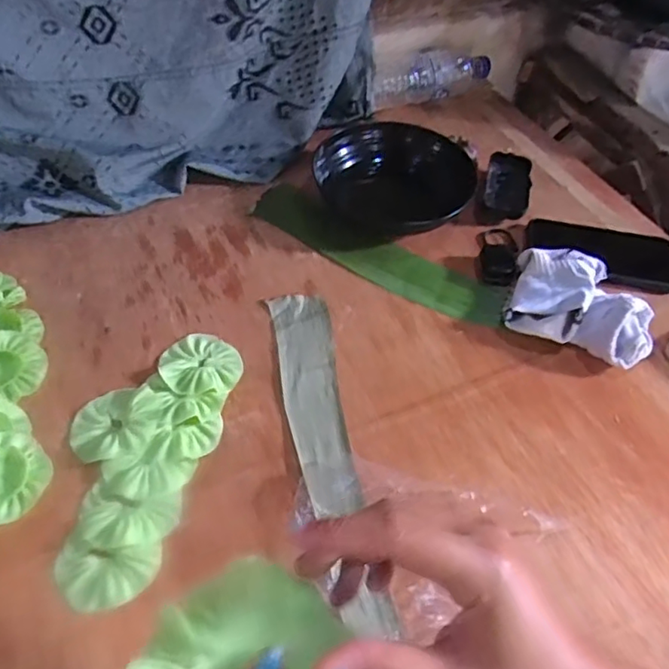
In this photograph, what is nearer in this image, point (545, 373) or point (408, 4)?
point (545, 373)

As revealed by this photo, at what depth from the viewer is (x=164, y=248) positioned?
63.9 cm

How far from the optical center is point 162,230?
0.66 m

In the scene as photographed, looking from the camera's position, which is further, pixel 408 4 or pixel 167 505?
pixel 408 4

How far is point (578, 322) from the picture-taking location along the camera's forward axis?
568 mm

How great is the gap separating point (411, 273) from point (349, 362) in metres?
0.14

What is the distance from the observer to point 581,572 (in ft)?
1.48

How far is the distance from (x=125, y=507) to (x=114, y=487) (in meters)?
0.02

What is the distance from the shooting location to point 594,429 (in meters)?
0.54

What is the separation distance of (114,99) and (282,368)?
0.37 meters

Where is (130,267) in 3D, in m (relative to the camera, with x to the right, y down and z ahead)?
(-0.210, -0.069, 0.615)

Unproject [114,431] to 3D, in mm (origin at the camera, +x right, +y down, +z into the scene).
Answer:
(-178, 78, 483)

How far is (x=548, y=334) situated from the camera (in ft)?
1.90

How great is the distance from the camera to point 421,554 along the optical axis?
0.807 ft

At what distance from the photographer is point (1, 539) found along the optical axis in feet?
1.43

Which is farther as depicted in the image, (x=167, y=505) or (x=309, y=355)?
(x=309, y=355)

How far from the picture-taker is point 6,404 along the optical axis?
0.49 meters

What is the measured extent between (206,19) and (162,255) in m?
0.27

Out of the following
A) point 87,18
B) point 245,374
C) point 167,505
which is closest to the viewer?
point 167,505

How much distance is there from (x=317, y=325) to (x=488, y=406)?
179 mm

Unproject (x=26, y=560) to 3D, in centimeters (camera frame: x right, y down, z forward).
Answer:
(-22.1, 16.2, 42.8)

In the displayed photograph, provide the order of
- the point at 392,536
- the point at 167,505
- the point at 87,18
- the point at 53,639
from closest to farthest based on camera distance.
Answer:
the point at 392,536
the point at 53,639
the point at 167,505
the point at 87,18

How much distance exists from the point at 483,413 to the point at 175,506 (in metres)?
0.28
